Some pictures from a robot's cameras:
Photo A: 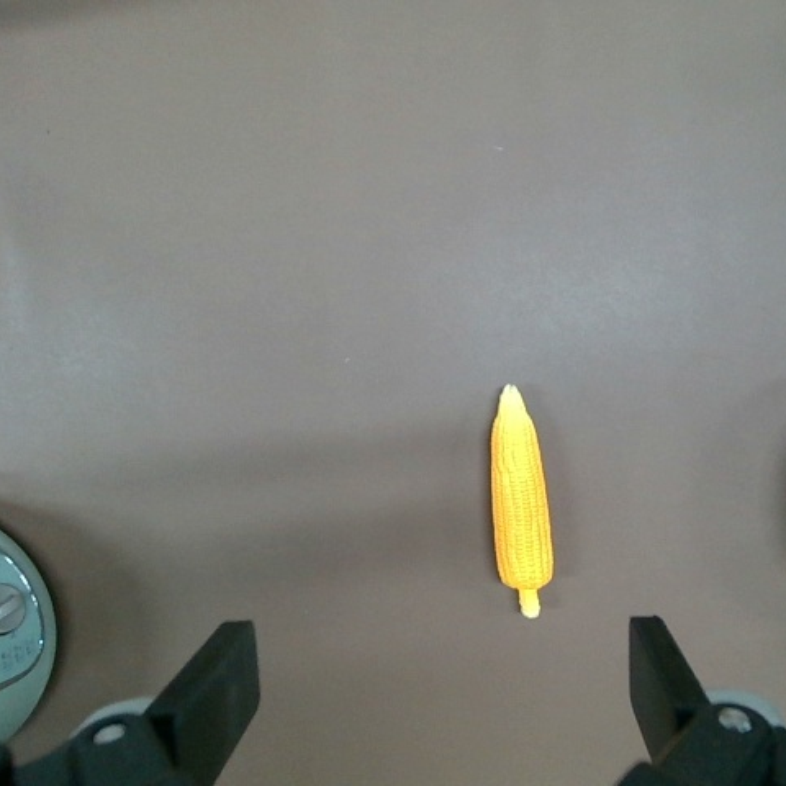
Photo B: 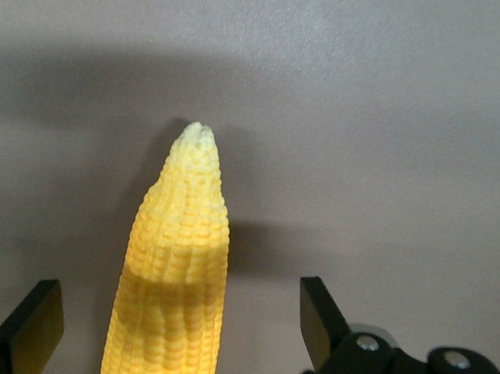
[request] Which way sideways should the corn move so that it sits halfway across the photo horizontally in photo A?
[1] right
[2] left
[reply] 2
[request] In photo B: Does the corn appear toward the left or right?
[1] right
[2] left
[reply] 2
